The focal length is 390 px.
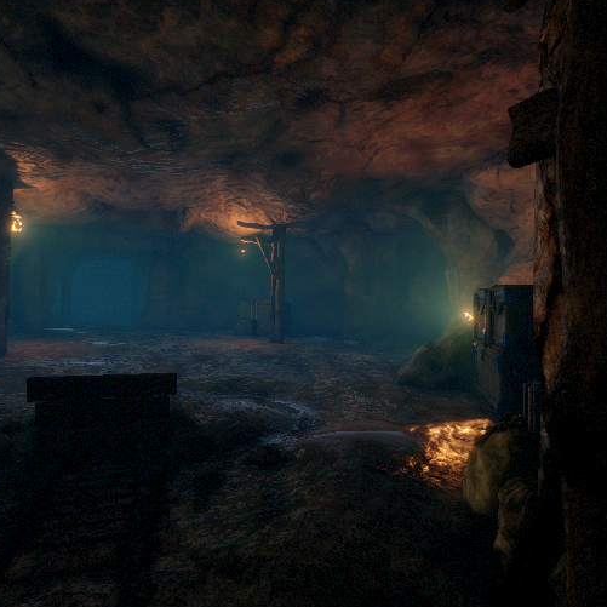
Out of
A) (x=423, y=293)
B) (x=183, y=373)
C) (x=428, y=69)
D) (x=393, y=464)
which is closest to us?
(x=393, y=464)

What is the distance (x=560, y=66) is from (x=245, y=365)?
353 inches

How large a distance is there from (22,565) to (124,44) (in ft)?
19.0

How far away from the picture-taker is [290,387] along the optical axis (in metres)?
7.20

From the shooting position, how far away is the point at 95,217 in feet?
49.3

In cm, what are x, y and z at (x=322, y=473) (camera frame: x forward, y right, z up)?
(320, 16, -139)

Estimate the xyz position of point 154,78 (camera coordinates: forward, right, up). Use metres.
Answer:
(5.73, -2.25, 3.39)

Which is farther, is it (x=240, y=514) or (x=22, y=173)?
(x=22, y=173)

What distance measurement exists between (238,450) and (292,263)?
61.9 ft

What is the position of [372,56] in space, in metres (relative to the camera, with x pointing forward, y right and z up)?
(5.12, 0.92, 3.29)

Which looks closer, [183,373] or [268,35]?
[268,35]

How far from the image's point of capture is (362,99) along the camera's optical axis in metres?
6.28

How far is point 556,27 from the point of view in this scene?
1.82m

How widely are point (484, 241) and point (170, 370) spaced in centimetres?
965

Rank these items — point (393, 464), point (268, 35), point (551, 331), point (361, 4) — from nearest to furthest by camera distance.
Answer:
point (551, 331) < point (393, 464) < point (361, 4) < point (268, 35)

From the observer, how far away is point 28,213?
13851mm

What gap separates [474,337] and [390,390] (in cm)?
188

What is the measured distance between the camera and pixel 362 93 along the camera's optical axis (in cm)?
610

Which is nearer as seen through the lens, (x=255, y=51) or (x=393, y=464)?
(x=393, y=464)

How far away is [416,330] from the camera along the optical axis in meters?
18.3

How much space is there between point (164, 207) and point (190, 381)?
932cm

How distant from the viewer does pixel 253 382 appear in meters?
7.26

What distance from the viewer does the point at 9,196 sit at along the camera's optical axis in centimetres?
1027
